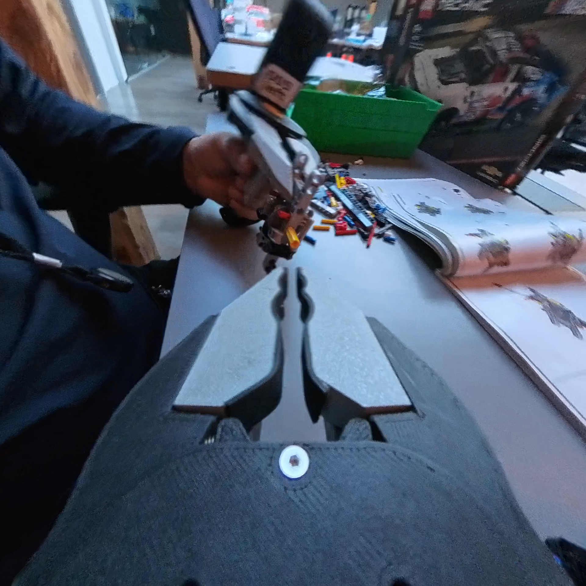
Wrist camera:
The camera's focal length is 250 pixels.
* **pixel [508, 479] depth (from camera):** 0.15 m
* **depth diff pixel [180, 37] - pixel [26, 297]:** 4.74 m
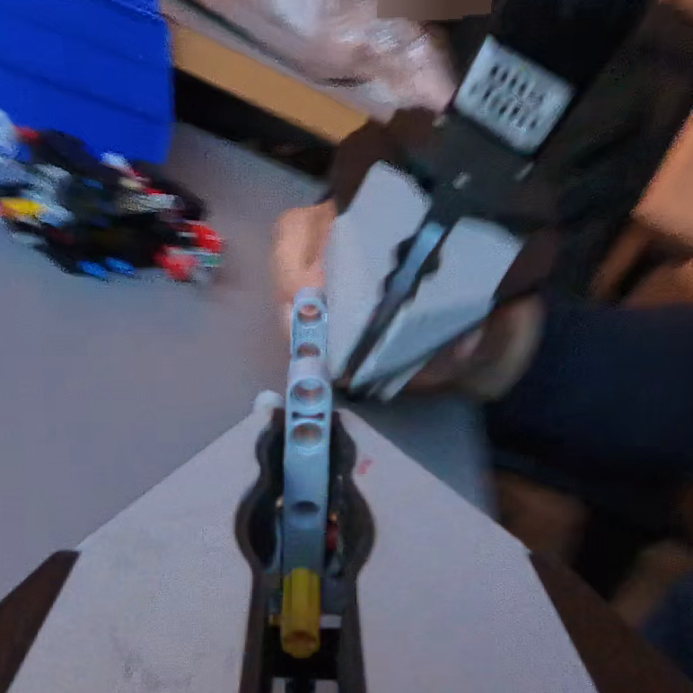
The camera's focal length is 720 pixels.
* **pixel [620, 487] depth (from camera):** 0.45 m
